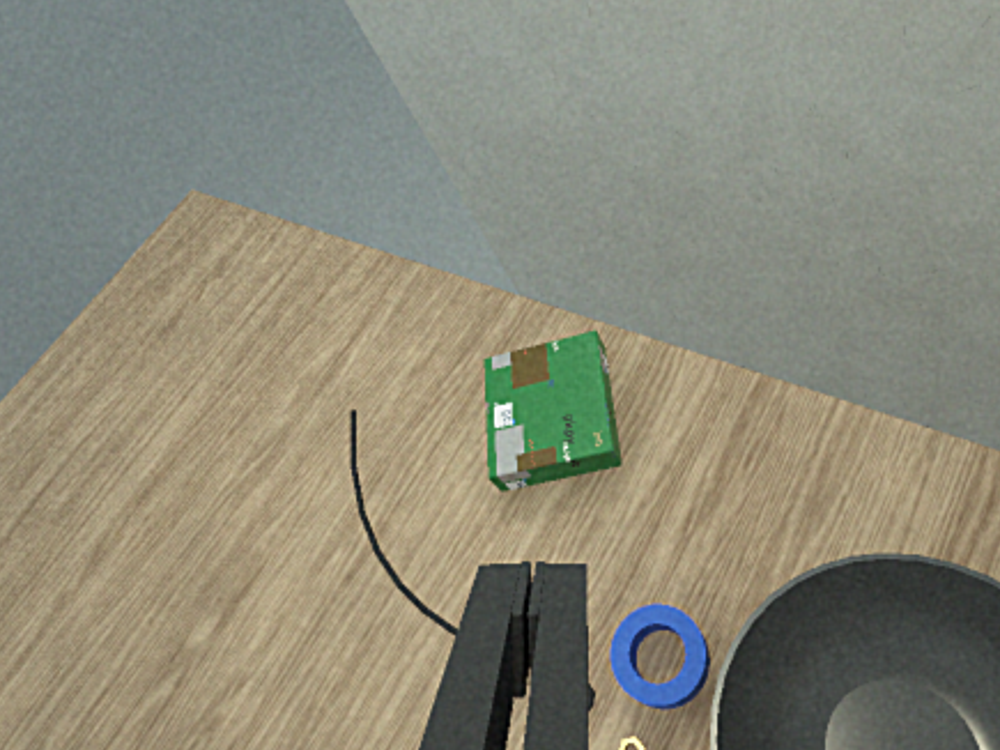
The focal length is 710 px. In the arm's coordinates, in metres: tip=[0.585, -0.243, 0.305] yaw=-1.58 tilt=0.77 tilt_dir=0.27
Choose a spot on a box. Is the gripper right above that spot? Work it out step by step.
Box: at (550, 412)
Where the gripper would land if it went straight down: (699, 716)
Gap right in the picture ≈ -0.081 m
Gap up in the picture ≈ 0.190 m
Picture right, in the arm's axes = (cos(yaw), sin(yaw)) = (cos(-1.58), sin(-1.58)) = (-0.009, -1.000)
Picture up, in the arm's axes = (-sin(yaw), cos(yaw)) = (1.000, -0.009)
Move = gap right × picture right + gap up × picture up = -0.081 × (-0.009, -1.000) + 0.190 × (1.000, -0.009) = (0.191, 0.079) m
New position = tip + move = (0.585, -0.243) + (0.191, 0.079) = (0.776, -0.164) m
Distance to move = √(0.191² + 0.079²) = 0.207 m
Lined up (within 0.02 m)? 0.207 ≥ 0.02, so no
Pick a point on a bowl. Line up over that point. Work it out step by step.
Bowl: at (934, 741)
Where the gripper would land if it went straight down: (699, 716)
Gap right in the picture ≈ 0.115 m
Gap up in the picture ≈ -0.017 m
Picture right, in the arm's axes = (cos(yaw), sin(yaw)) = (cos(-1.58), sin(-1.58)) = (-0.009, -1.000)
Picture up, in the arm's axes = (-sin(yaw), cos(yaw)) = (1.000, -0.009)
Move = gap right × picture right + gap up × picture up = 0.115 × (-0.009, -1.000) + (-0.017) × (1.000, -0.009) = (-0.018, -0.115) m
New position = tip + move = (0.585, -0.243) + (-0.018, -0.115) = (0.567, -0.358) m
Distance to move = √((-0.018)² + (-0.115)²) = 0.116 m
Lined up to begin with (within 0.02 m)? 0.116 ≥ 0.02, so no
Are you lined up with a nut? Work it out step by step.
Nut: at (637, 744)
Where the gripper would land if it went straight down: (699, 716)
Gap right in the picture ≈ -0.035 m
Gap up in the picture ≈ -0.013 m
Picture right, in the arm's axes = (cos(yaw), sin(yaw)) = (cos(-1.58), sin(-1.58)) = (-0.009, -1.000)
Picture up, in the arm's axes = (-sin(yaw), cos(yaw)) = (1.000, -0.009)
Move = gap right × picture right + gap up × picture up = -0.035 × (-0.009, -1.000) + (-0.013) × (1.000, -0.009) = (-0.013, 0.035) m
New position = tip + move = (0.585, -0.243) + (-0.013, 0.035) = (0.572, -0.208) m
Distance to move = √((-0.013)² + 0.035²) = 0.037 m
Lined up (within 0.02 m)? 0.037 ≥ 0.02, so no
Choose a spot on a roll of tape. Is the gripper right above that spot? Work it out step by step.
Roll of tape: at (635, 636)
Where the gripper would land if it went straight down: (699, 716)
Gap right in the picture ≈ -0.030 m
Gap up in the picture ≈ 0.042 m
Picture right, in the arm's axes = (cos(yaw), sin(yaw)) = (cos(-1.58), sin(-1.58)) = (-0.009, -1.000)
Picture up, in the arm's axes = (-sin(yaw), cos(yaw)) = (1.000, -0.009)
Move = gap right × picture right + gap up × picture up = -0.030 × (-0.009, -1.000) + 0.042 × (1.000, -0.009) = (0.042, 0.030) m
New position = tip + move = (0.585, -0.243) + (0.042, 0.030) = (0.627, -0.213) m
Distance to move = √(0.042² + 0.030²) = 0.052 m
Lined up (within 0.02 m)? 0.052 ≥ 0.02, so no
